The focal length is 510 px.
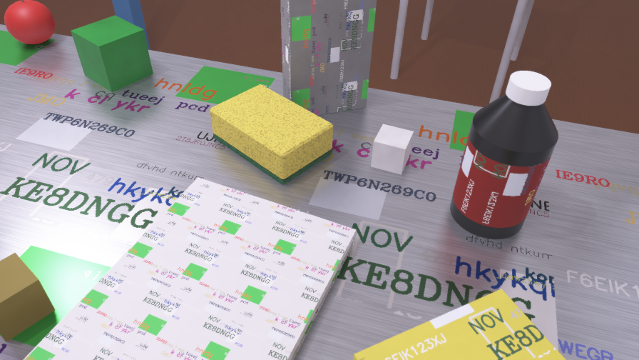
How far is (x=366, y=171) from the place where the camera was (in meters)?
0.52

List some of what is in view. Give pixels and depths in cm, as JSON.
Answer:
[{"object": "bottle", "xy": [505, 159], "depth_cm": 39.9}, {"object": "block", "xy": [391, 148], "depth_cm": 50.4}, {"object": "sponge", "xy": [272, 133], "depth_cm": 50.3}]

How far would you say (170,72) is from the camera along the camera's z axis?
663 mm

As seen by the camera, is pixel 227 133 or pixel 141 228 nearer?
pixel 141 228

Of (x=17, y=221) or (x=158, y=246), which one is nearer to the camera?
(x=158, y=246)

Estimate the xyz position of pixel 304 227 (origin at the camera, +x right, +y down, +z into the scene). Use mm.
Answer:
(-13, 41, 441)

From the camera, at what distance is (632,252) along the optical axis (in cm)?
44.8

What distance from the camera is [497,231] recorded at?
44.9cm

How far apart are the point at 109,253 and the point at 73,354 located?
10.4 cm

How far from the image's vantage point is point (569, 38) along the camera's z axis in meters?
2.26

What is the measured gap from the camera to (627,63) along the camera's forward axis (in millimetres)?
2088

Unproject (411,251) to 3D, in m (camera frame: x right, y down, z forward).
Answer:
(0.079, 0.062, 0.442)

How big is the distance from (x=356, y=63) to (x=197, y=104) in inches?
7.69

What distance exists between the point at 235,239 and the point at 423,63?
176.9 centimetres

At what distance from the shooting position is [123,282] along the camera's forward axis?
393 millimetres

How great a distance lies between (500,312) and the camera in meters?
0.33

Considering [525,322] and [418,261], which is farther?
[418,261]

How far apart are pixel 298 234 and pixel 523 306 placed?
18.9cm
